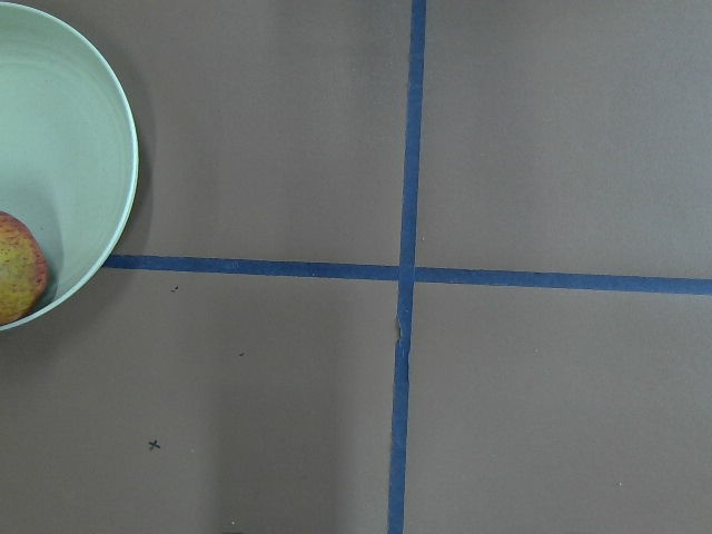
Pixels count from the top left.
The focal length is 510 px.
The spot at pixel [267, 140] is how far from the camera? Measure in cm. 36.4 centimetres
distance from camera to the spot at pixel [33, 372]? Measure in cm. 36.0 centimetres
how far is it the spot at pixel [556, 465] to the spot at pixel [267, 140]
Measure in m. 0.295 metres
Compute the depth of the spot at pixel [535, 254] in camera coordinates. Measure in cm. 35.0 centimetres
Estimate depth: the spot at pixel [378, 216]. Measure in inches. 14.0 inches
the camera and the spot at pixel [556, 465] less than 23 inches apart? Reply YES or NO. YES
